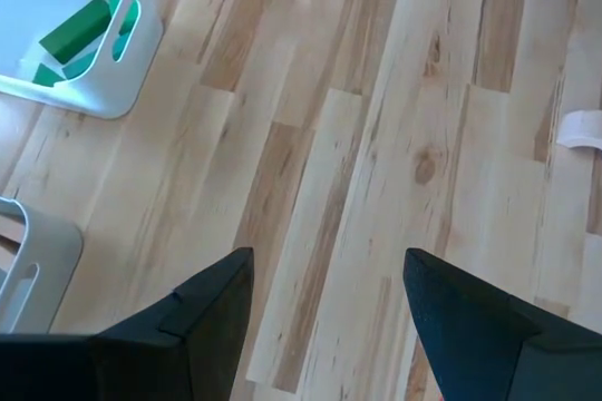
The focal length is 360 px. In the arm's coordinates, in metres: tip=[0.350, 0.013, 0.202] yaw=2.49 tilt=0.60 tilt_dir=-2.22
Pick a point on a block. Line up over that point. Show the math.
Block: pixel (80, 29)
Where the gripper would land: (316, 286)
Offset right in the image ≈ -0.228 m
Offset up in the image ≈ 0.244 m
Image right, in the arm's axes = (cos(yaw), sin(yaw)) = (cos(2.49), sin(2.49)) = (-0.795, 0.606)
Image up, in the arm's axes = (-sin(yaw), cos(yaw)) = (-0.606, -0.795)
Move = offset right × image right + offset up × image up = -0.228 × (-0.795, 0.606) + 0.244 × (-0.606, -0.795) = (0.033, -0.332) m
Goal = tip + move = (0.350, 0.013) + (0.033, -0.332) = (0.383, -0.319) m
Distance to move = √(0.033² + (-0.332)²) = 0.334 m
Already lined up (within 0.02 m)? 0.334 ≥ 0.02, so no
